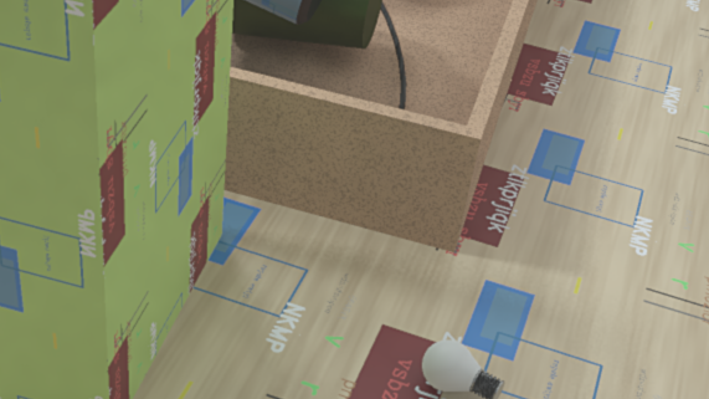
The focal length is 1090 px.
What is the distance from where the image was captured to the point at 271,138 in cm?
57.9

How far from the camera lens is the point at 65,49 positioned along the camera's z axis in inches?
13.69

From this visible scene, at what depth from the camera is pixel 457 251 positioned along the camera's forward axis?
1.938 ft

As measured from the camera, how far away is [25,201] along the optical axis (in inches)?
15.47

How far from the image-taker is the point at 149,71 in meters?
0.402

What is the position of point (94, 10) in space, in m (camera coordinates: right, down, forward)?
(-0.081, -0.059, 0.338)

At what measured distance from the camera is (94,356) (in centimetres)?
43.5

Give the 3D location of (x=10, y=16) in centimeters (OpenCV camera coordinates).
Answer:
(-11.0, -5.8, 34.5)

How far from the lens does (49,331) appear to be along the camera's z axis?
433 mm

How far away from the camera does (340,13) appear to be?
68.5 cm

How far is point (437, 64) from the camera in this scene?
734 millimetres

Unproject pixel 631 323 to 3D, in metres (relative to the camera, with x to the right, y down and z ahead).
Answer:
(0.141, 0.063, 0.563)
